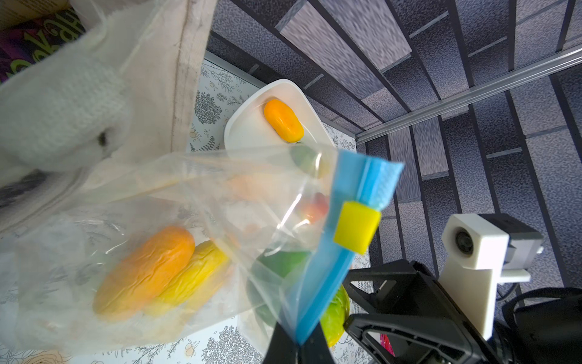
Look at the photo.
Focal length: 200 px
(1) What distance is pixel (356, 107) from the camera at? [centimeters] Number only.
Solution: 70.6
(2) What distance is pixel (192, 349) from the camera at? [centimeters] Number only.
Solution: 31.2
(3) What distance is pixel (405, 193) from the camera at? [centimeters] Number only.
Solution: 75.3
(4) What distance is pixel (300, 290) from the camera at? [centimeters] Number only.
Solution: 7.6
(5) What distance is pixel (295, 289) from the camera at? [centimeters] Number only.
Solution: 7.9
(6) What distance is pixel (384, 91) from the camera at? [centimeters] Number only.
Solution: 63.2
